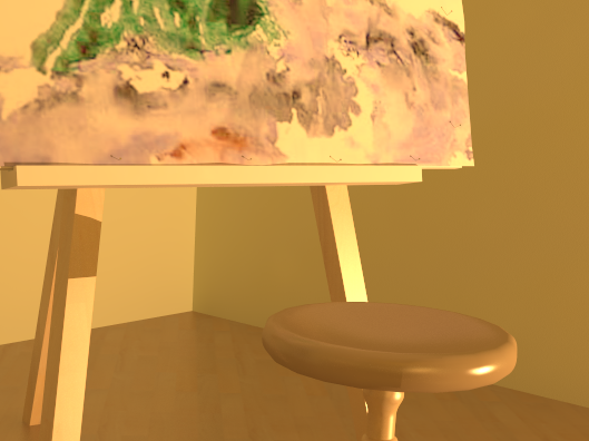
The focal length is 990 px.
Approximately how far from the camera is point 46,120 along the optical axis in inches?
58.4

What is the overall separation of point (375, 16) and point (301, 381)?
1458 millimetres

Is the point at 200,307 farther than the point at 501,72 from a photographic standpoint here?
Yes

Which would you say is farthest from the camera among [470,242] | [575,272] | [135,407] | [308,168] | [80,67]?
[470,242]

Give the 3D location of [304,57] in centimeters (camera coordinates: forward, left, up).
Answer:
(178, -2, 29)

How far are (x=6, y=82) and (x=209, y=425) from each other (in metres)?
1.36

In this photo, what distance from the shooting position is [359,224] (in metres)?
3.44

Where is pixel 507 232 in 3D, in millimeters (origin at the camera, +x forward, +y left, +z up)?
(3097, -649, -39)

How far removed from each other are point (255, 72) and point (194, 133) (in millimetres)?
169

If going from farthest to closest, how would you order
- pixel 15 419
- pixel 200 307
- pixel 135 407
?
pixel 200 307 → pixel 135 407 → pixel 15 419

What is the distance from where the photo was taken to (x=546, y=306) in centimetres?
303

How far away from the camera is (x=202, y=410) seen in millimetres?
2697

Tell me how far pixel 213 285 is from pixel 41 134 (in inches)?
96.6

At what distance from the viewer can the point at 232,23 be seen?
1.70m

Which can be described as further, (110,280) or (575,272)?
(110,280)

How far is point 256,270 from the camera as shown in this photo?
12.3 feet

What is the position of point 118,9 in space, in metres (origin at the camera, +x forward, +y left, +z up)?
(1.58, 0.28, 0.33)

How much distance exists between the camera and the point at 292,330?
4.35ft

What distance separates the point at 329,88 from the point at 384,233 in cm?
161

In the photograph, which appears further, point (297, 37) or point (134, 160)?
point (297, 37)

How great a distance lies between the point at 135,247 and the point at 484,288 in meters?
1.32

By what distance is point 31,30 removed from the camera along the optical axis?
149 cm

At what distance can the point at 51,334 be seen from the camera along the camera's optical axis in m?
1.56
